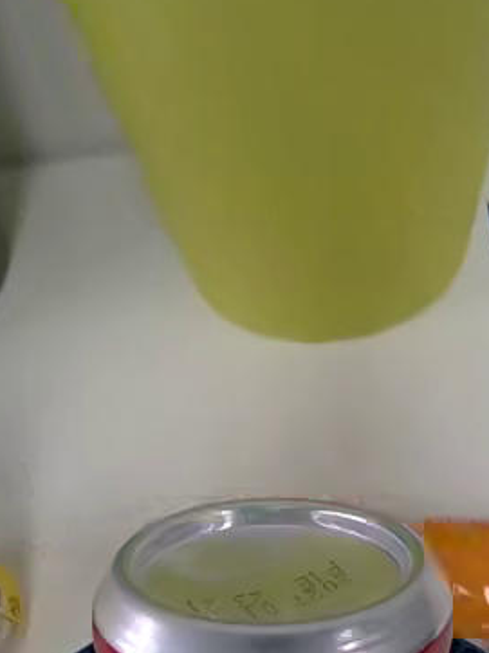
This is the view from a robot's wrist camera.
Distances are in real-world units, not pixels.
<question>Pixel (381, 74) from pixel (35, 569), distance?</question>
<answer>~24.1 cm</answer>
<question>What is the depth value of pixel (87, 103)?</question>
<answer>~45.3 cm</answer>
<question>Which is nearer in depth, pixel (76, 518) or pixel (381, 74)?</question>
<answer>pixel (381, 74)</answer>
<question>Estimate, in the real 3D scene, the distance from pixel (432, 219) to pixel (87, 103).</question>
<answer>~24.1 cm</answer>
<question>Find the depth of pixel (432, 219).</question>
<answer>~31.5 cm</answer>
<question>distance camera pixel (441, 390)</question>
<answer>~32.6 cm</answer>
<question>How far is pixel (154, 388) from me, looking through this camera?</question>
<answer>~35.5 cm</answer>
